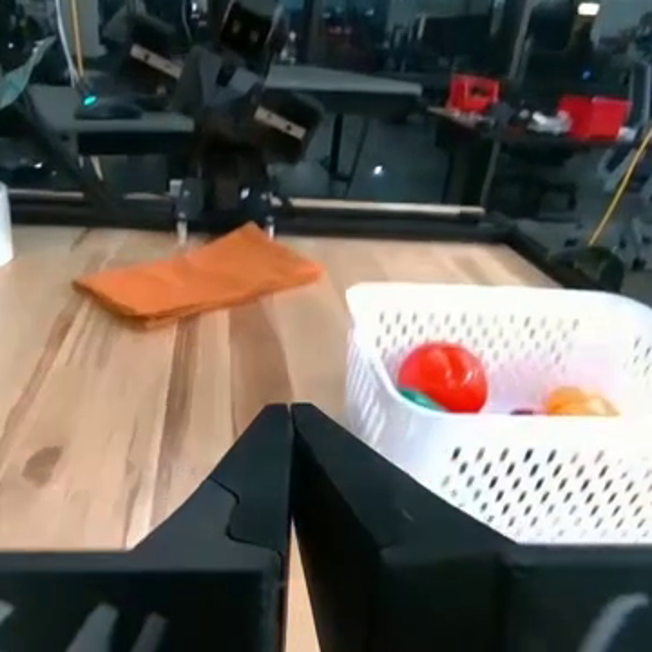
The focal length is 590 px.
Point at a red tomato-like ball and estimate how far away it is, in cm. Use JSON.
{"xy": [442, 372], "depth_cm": 36.5}
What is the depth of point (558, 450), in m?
0.26
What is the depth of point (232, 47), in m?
0.55
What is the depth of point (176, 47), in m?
0.53
